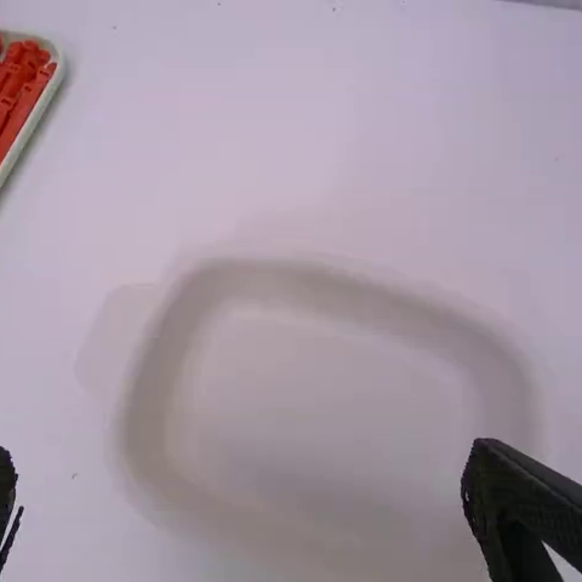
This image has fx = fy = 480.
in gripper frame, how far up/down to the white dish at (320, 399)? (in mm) It's 85 millimetres down.
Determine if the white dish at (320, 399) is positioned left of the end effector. no
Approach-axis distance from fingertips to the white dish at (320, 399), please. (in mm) 132 millimetres ahead.
